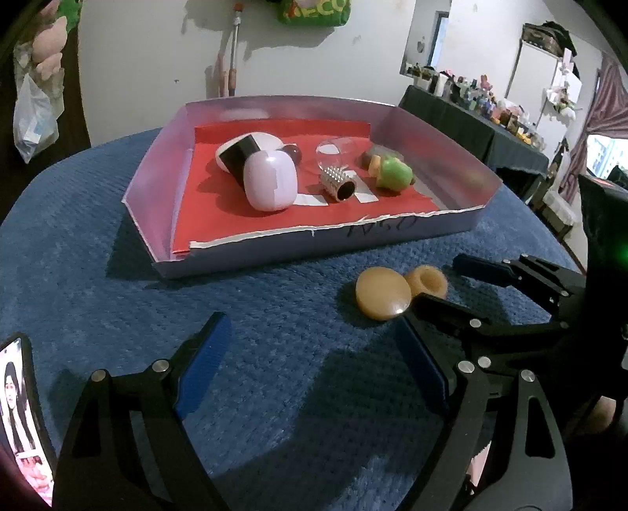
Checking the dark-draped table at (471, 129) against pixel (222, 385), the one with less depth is pixel (222, 385).
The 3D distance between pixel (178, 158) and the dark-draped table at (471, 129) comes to 1.245 metres.
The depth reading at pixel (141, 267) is 0.150 metres.
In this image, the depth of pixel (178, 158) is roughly 0.216 metres.
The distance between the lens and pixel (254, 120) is 0.281 metres.
